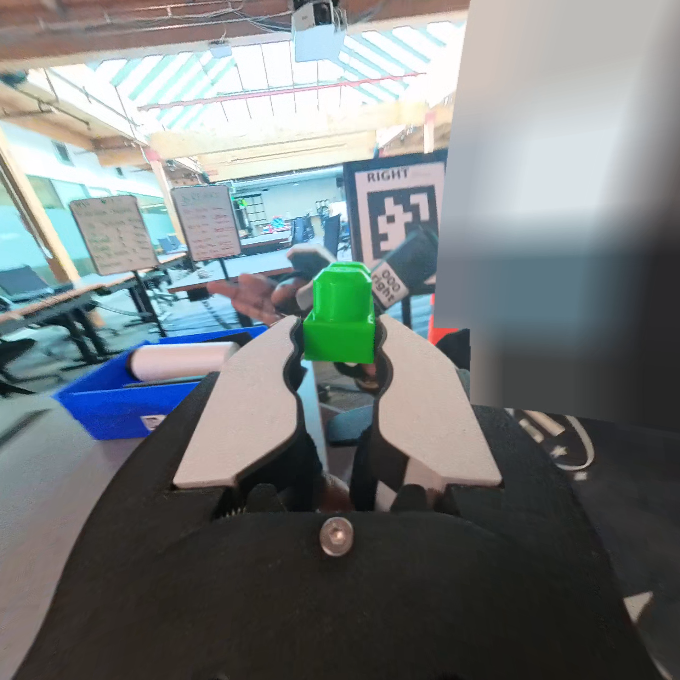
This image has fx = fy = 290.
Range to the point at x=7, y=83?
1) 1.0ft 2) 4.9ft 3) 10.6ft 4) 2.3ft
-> 3) 10.6ft
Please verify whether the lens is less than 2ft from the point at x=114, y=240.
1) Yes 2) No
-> 2) No
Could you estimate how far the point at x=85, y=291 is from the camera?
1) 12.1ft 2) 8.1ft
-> 2) 8.1ft
